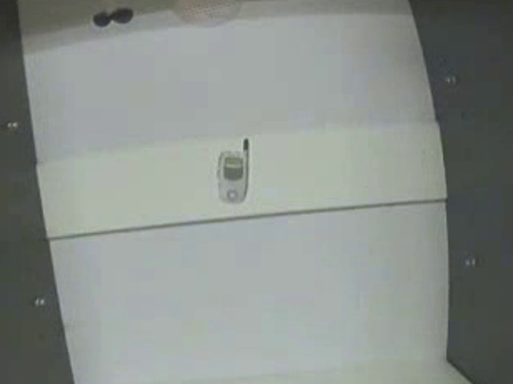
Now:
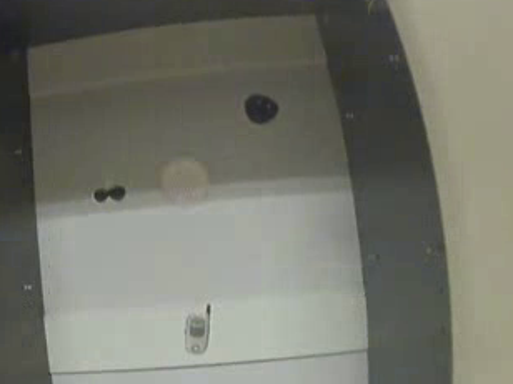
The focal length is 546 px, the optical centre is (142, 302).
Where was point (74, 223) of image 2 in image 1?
[69, 53]
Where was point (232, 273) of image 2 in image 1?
[272, 104]
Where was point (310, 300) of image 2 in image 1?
[372, 135]
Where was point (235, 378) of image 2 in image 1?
[284, 233]
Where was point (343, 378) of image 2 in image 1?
[417, 236]
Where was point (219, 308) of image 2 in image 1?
[259, 143]
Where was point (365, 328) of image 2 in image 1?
[442, 172]
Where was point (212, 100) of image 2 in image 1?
out of view
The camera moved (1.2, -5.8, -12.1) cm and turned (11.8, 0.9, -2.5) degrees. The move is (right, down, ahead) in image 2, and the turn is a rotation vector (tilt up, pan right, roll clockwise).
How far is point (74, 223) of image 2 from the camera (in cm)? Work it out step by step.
Same point in image 1: (69, 53)
Lens distortion: too large to triangulate
Depth ~ 58.9 cm
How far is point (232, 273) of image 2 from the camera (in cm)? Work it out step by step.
Same point in image 1: (272, 104)
Lens distortion: too large to triangulate
Depth ~ 55.8 cm
